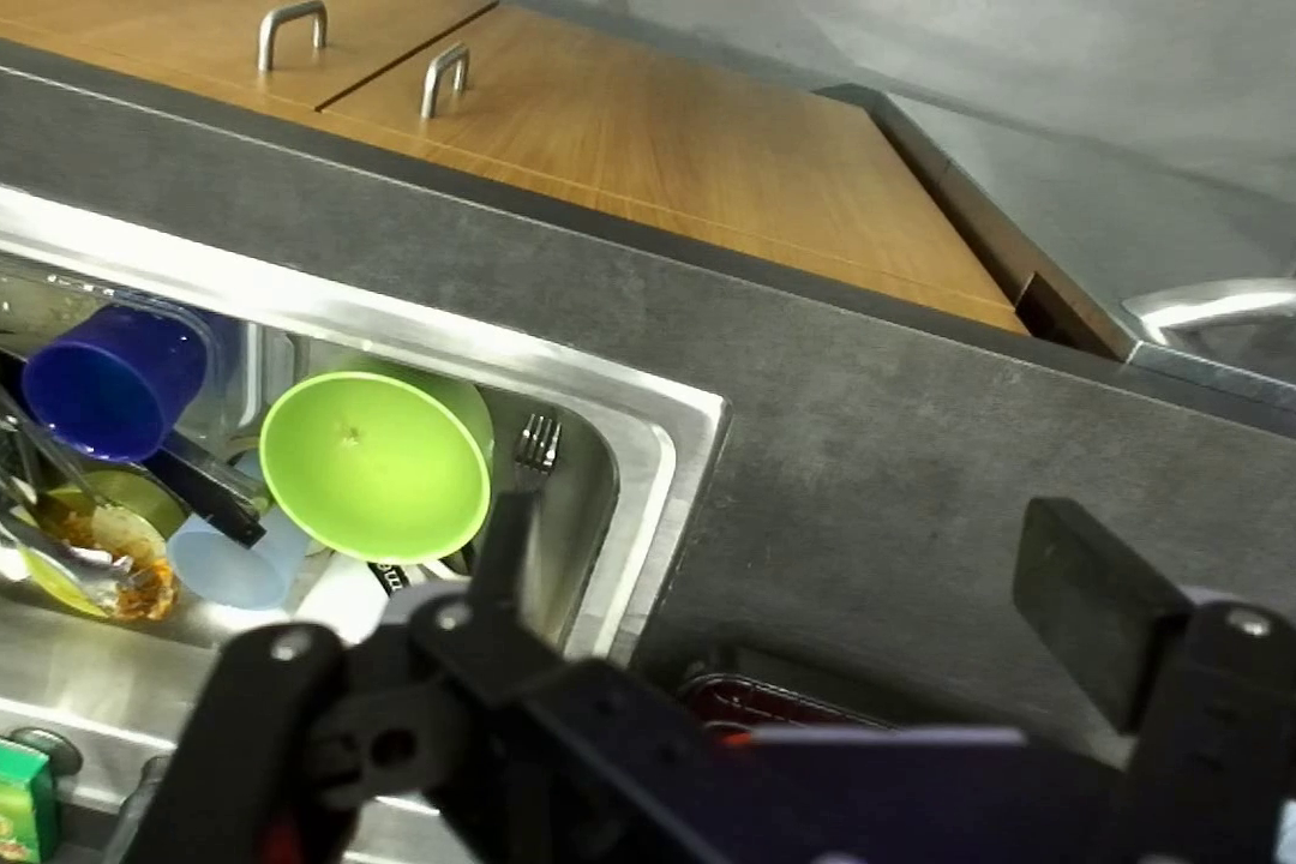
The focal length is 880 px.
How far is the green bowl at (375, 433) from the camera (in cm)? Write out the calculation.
Physical span ~ 14.6 cm
Opposite edges: (260, 456), (488, 466)
Apparent span = sqrt((488 - 260)**2 + (466 - 456)**2) = 228 px
Depth = focal length * physical span / apparent span = 880 * 14.6 / 228 = 56.4 cm
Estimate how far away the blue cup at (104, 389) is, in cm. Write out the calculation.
Physical span ~ 9.4 cm
Opposite edges: (67, 443), (157, 314)
Apparent span = sqrt((157 - 67)**2 + (443 - 314)**2) = 157 px
Depth = focal length * physical span / apparent span = 880 * 9.4 / 157 = 52.7 cm
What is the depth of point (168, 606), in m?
0.692
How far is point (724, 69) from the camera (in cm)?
113.9
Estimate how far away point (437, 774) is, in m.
0.113
